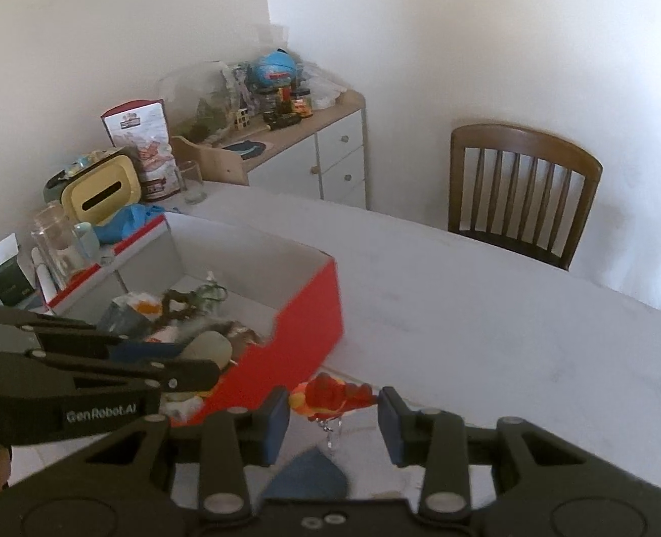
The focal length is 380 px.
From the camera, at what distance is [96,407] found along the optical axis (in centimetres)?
11.3

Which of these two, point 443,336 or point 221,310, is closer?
point 443,336

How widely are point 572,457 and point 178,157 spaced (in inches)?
36.69

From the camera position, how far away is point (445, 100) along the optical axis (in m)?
1.037

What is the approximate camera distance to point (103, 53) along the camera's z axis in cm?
68.6

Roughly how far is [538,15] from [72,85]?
46.34 inches

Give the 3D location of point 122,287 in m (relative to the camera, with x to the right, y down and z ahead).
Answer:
(-0.274, 0.019, 0.444)

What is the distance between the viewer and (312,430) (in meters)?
0.330

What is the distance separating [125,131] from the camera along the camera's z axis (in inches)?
26.93

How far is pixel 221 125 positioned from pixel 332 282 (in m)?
0.781

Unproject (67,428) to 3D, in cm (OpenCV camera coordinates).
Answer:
(-9.4, 5.3, 10.1)

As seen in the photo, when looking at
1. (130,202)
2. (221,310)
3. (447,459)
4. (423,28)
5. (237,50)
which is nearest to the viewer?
(447,459)

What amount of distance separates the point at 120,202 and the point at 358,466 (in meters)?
0.686

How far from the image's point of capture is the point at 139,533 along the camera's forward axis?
0.134 feet

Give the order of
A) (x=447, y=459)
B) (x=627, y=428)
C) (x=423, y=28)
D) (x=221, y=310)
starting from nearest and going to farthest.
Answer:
(x=447, y=459), (x=627, y=428), (x=221, y=310), (x=423, y=28)

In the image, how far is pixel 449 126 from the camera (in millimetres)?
1081

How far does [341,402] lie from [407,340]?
11.17 inches

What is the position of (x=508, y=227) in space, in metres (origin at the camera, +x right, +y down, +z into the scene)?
(0.560, -0.139, 1.096)

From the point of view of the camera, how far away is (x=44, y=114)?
0.611 m

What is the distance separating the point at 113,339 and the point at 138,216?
1.674ft

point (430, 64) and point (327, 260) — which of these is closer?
point (327, 260)

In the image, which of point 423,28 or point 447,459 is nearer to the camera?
point 447,459

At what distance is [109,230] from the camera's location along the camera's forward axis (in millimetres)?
637
